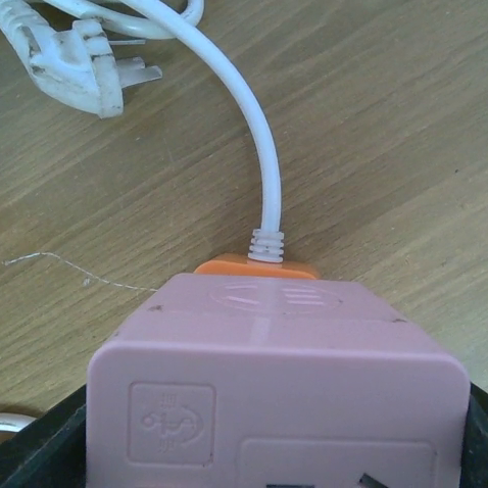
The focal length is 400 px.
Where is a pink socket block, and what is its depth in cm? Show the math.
Pixel: (237, 381)
Opposite edges: (88, 381), (469, 381)
Span in the image = 469 - 88 = 381 px
Real span ≈ 6.4 cm
Depth = focal length * real span / span in the image = 400 * 6.4 / 381 = 6.7 cm
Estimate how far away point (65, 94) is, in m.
0.146
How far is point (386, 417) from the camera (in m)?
0.067
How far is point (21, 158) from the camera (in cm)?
17.5
